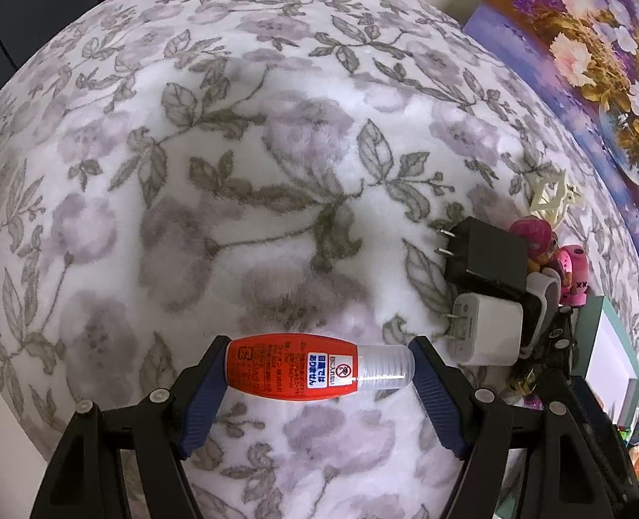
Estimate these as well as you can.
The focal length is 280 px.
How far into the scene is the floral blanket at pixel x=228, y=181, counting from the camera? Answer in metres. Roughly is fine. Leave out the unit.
0.16
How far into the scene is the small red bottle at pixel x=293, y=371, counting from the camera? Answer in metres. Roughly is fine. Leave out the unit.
0.09
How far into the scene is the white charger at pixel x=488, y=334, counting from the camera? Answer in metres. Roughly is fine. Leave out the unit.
0.14
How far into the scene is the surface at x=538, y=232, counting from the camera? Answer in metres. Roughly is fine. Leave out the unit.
0.15
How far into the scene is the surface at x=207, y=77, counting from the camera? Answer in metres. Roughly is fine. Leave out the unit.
0.17
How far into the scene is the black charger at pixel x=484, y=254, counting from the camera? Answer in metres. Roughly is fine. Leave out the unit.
0.15
